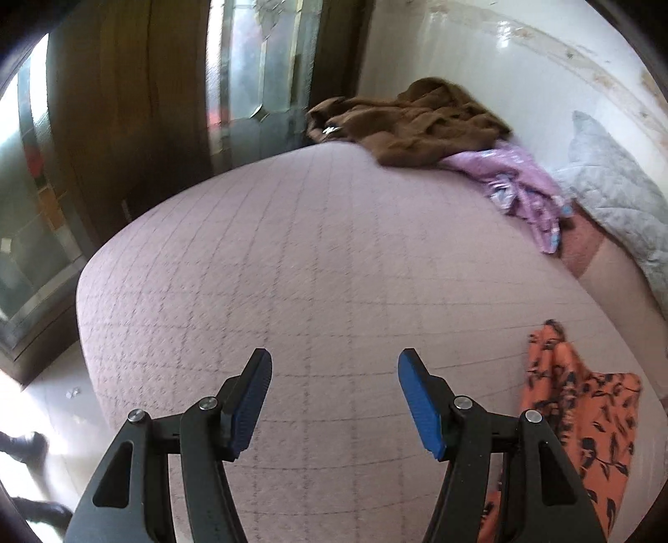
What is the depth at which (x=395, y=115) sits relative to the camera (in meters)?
0.435

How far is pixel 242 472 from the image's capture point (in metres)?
0.121

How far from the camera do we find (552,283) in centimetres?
32.0

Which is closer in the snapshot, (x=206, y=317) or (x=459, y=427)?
(x=459, y=427)

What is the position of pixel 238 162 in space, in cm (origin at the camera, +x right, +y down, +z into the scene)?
(-29.1, -38.5, 68.6)

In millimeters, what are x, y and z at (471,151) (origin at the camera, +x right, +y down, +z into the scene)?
(285, -280, 418)

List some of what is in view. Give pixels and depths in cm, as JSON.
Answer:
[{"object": "bed", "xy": [292, 260], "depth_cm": 24.1}]

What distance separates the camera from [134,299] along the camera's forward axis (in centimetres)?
18.1

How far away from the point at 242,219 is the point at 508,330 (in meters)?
0.324

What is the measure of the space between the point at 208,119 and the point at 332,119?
13.39 inches

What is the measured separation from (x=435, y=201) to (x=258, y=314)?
1.089 feet

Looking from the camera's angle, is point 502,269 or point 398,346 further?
point 502,269

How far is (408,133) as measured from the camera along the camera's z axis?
426 mm

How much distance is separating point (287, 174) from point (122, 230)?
24.8 centimetres

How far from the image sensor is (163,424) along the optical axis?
0.063 m

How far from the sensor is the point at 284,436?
142 mm

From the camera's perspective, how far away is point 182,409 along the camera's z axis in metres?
0.138

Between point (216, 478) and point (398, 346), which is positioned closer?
point (216, 478)
